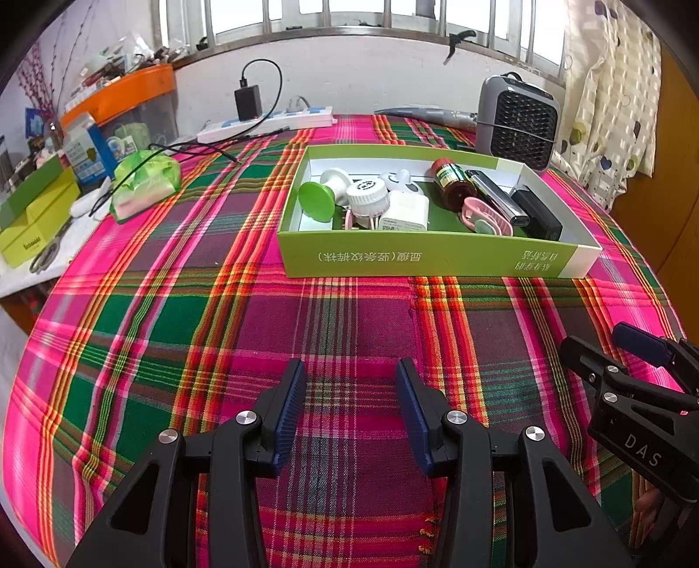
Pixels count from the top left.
1. Say whether the brown bottle @ [452, 184] is located less than 300 millimetres from the camera that shot this. (yes/no)
Yes.
2. How far do you reckon the green tissue pack @ [144, 184] is from the pink clip @ [485, 218]? Report lengths in millimetres. Digits only.
341
3. Not the pixel distance, the real one: how far is the black block @ [537, 212] from the white charger @ [406, 212]? Report lengths in millimetres. Digits only.
116
4. Which one is deeper in the image, the pink clip @ [485, 218] or the white power strip @ [266, 122]?
white power strip
5. Next: the black block @ [537, 212] or the green tissue pack @ [144, 184], which is closer to the camera?
black block
6. Tell me the distance from the viewpoint to the white charger @ [406, 212]. Report lengths in millimetres. Digits only.
173
7. Which sits closer to the camera, the grey fan heater @ [517, 122] or the spot at pixel [426, 472], in this frame?
spot at pixel [426, 472]
8. The spot at pixel [341, 462] or the spot at pixel [272, 133], which one's closer?
spot at pixel [341, 462]
